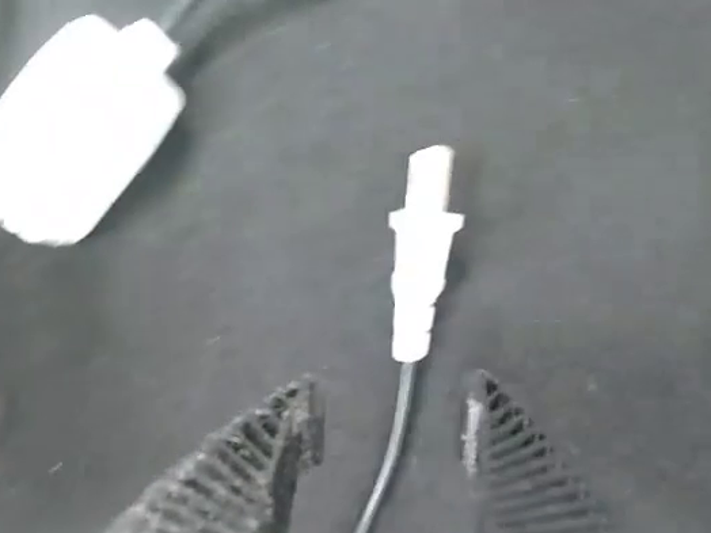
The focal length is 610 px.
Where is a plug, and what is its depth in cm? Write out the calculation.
Location: (422, 224)
Endpoints: (426, 148), (426, 354)
Span in pixels = 354 − 148 = 206 px
Physical span ≈ 5.5 cm
Distance from the camera = focal length × physical span / span in pixels = 610 × 5.5 / 206 = 16.3 cm
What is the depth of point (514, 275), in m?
0.166
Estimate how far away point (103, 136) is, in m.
0.147
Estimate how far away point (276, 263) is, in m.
0.167
